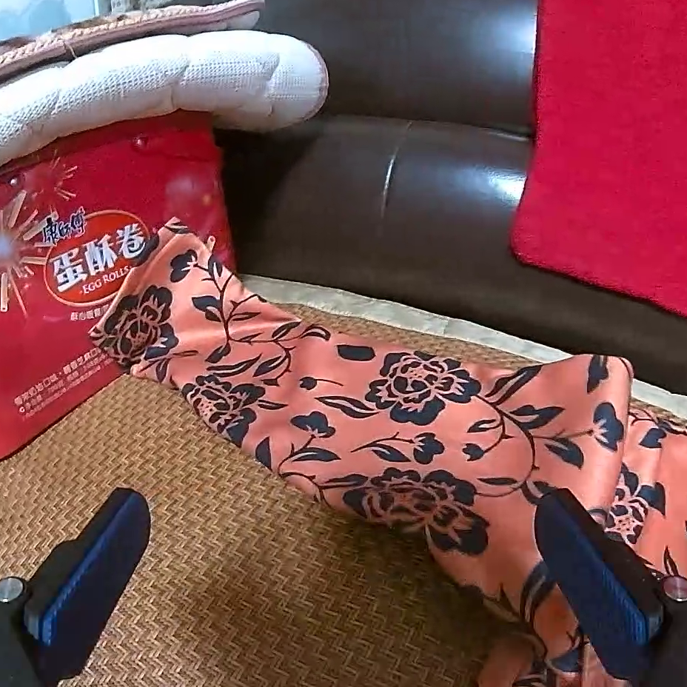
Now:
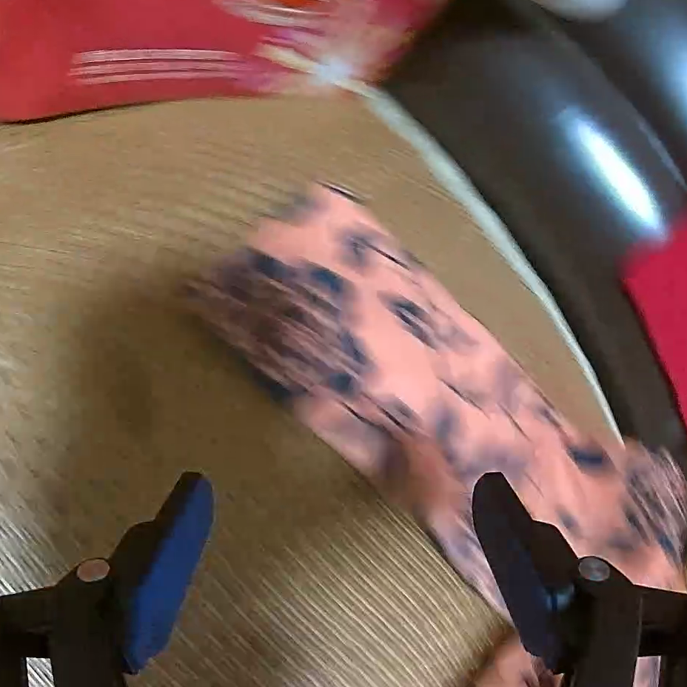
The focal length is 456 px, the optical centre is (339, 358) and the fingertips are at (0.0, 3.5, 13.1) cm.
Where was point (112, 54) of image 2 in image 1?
[32, 390]
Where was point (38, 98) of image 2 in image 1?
[9, 437]
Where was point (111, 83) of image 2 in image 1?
[46, 406]
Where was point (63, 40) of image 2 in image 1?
[0, 397]
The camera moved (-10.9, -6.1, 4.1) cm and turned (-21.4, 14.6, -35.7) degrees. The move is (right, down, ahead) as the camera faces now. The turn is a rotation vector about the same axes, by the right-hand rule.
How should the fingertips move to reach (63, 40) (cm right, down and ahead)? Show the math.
Match in image 1: (0, 397)
Lens distortion: too large to triangulate
Depth by eye ≈ 14.7 cm
Right of the camera ≈ -13.2 cm
Down from the camera ≈ -15.3 cm
From the fingertips = (right, down, depth) - fingertips = (-13.2, -15.3, 14.7) - (0.0, 3.5, 13.1) = (-13.2, -18.8, 1.6) cm
Between the fingers? no
